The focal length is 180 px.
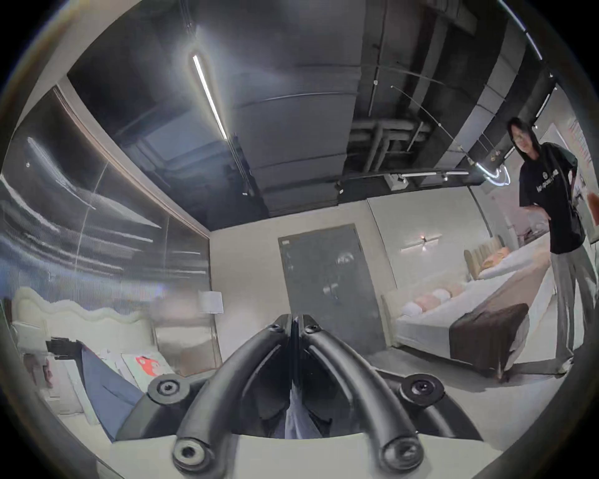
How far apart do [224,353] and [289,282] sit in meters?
1.718

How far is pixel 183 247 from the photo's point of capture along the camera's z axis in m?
2.373

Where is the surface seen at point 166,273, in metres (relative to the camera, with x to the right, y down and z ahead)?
(-1.702, 0.427, 1.824)

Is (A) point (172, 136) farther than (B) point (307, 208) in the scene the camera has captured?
No

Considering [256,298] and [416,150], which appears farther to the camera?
[416,150]

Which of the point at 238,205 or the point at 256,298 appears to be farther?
the point at 238,205

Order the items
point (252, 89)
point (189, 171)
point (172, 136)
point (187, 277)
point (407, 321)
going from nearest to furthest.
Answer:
point (252, 89), point (172, 136), point (407, 321), point (187, 277), point (189, 171)

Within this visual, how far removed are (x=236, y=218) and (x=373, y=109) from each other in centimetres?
355.2

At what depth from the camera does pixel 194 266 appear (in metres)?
2.575

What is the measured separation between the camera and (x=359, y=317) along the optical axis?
2.664m

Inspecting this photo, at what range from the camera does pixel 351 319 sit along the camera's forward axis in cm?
266.3

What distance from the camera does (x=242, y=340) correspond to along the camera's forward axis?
2.569 m

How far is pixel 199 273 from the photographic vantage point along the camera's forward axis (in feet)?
8.746

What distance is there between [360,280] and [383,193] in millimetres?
1974

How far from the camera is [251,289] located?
9.523ft

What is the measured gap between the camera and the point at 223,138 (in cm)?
146.2

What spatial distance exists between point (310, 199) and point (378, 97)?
96.36 inches

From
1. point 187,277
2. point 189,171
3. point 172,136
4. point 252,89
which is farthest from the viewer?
point 189,171

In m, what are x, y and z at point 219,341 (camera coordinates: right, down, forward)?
(-1.376, 1.740, 2.545)

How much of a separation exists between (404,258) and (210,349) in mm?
3678

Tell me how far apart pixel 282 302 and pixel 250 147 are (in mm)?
2336

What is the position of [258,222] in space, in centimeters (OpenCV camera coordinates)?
(-80.1, -34.2, 336.0)

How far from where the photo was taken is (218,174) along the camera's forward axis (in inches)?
127.99
